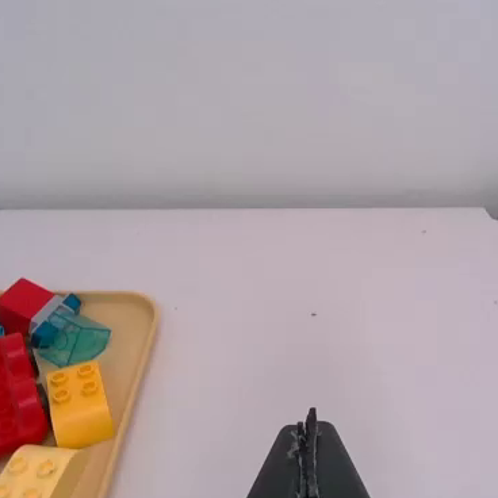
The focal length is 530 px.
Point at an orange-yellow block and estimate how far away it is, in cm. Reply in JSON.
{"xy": [83, 422], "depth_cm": 30.9}
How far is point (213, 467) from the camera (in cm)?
30.4
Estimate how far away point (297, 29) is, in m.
0.49
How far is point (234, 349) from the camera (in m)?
0.39
